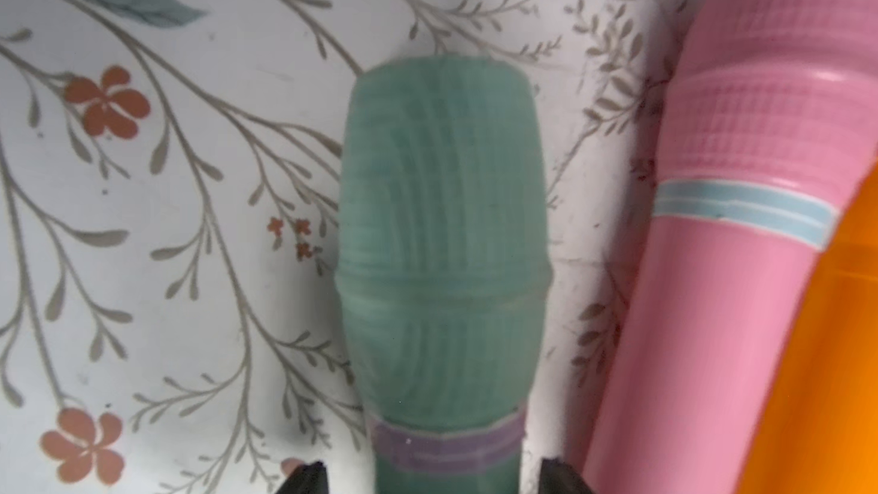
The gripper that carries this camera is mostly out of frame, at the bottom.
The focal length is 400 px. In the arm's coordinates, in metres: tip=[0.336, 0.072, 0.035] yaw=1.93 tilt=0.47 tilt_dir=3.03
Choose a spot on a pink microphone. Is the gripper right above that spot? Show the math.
Pink microphone: pixel (785, 93)
Spot straight below the gripper: (412, 442)
Gap right in the picture ≈ 0.076 m
Gap up in the picture ≈ 0.084 m
Picture right, in the arm's axes = (cos(yaw), sin(yaw)) = (cos(1.93), sin(1.93)) = (-0.352, 0.936)
Picture up, in the arm's axes = (-sin(yaw), cos(yaw)) = (-0.936, -0.352)
Move = gap right × picture right + gap up × picture up = 0.076 × (-0.352, 0.936) + 0.084 × (-0.936, -0.352) = (-0.105, 0.042) m
Target = tip + move = (0.336, 0.072) + (-0.105, 0.042) = (0.231, 0.114) m
Length of the move = √((-0.105)² + 0.042²) = 0.113 m
Lined up (within 0.02 m)? 0.113 ≥ 0.02, so no
